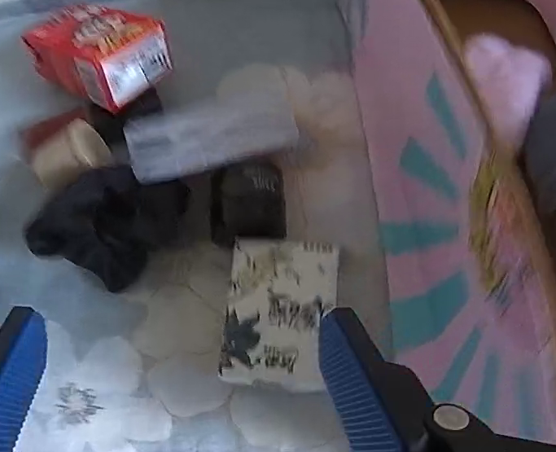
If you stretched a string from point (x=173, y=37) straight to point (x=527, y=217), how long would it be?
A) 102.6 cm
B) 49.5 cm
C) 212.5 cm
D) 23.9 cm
D

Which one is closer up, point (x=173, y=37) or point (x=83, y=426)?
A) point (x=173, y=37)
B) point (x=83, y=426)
B

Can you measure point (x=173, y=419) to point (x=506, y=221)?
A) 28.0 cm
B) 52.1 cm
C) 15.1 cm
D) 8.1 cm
C

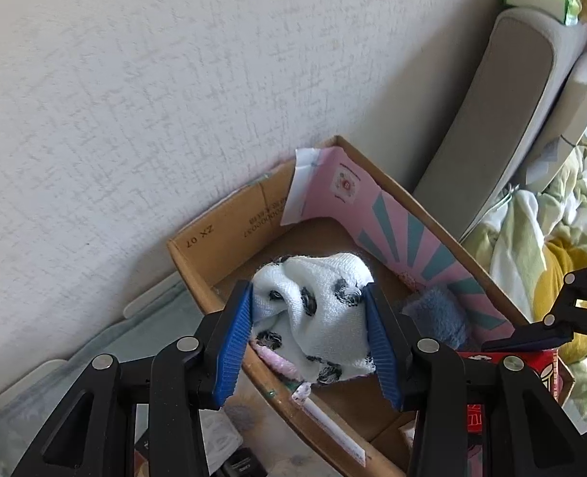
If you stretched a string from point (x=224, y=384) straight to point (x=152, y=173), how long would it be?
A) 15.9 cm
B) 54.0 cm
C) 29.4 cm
A

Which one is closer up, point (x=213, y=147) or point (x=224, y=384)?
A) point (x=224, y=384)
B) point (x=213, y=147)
A

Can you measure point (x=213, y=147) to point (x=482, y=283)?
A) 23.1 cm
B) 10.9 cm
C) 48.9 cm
A

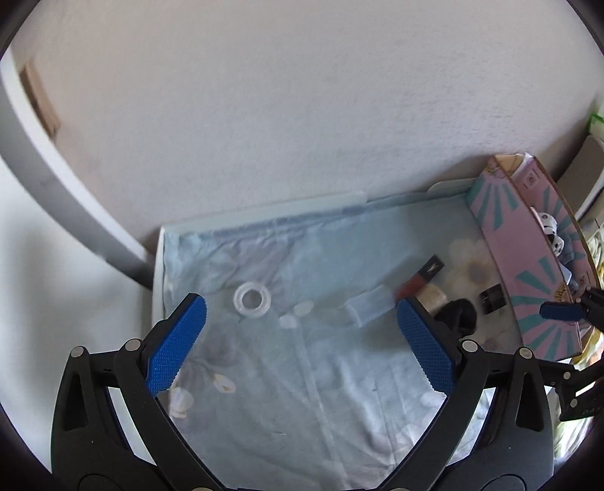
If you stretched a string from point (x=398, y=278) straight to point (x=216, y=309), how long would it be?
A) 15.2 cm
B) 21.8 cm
B

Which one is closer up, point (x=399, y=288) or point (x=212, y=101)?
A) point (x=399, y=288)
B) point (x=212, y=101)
B

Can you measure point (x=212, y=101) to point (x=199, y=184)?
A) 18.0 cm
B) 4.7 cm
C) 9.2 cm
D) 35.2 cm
C

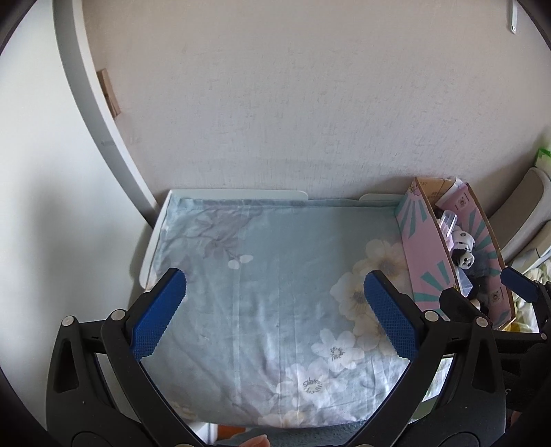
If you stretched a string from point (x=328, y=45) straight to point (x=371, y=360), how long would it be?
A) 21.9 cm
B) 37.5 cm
B

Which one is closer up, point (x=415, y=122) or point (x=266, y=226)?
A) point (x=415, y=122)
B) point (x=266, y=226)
A

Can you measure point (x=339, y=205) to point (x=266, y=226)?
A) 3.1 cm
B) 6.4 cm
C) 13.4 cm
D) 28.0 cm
C

